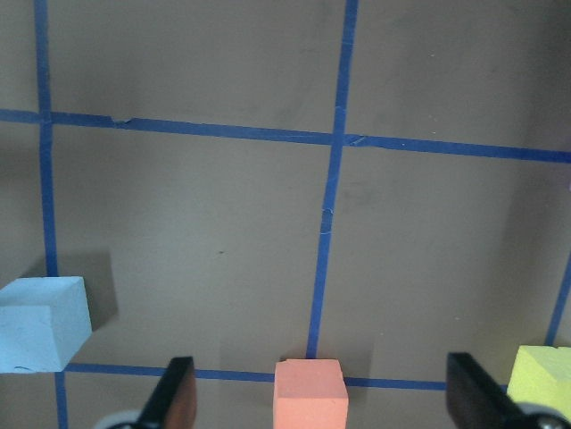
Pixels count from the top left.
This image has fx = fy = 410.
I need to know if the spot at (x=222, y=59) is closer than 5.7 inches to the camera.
No
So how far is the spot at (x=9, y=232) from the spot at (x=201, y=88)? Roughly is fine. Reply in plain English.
Roughly 9 inches in a straight line.
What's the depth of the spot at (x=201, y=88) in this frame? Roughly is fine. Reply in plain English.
The camera is 13 inches from the spot at (x=201, y=88).
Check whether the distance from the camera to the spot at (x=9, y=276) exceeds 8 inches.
Yes
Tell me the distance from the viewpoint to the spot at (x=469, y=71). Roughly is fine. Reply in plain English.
That's 14 inches.
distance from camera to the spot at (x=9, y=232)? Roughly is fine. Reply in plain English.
Approximately 14 inches.
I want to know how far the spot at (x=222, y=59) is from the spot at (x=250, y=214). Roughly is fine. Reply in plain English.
roughly 5 inches
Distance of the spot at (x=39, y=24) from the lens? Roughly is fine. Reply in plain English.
It's roughly 13 inches from the lens.
